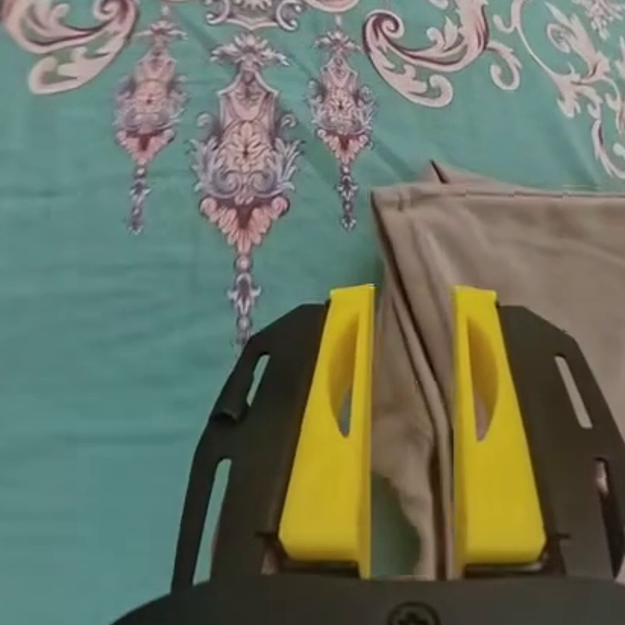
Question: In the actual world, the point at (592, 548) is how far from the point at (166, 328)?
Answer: About 195 millimeters

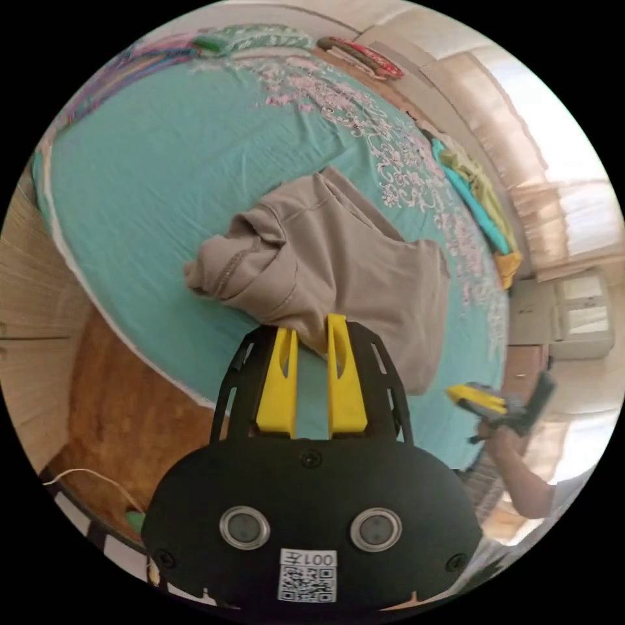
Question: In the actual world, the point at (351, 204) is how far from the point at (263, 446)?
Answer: About 286 millimeters

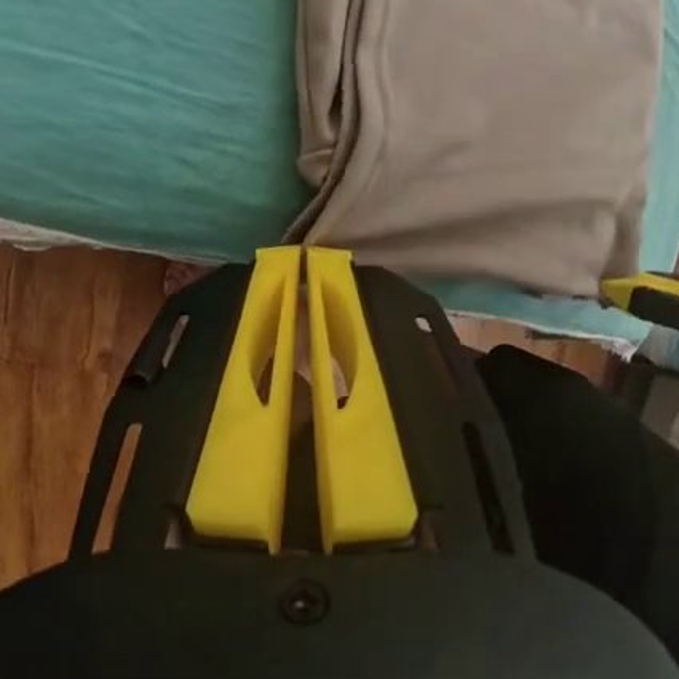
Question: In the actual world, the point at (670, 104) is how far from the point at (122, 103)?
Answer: About 534 millimeters

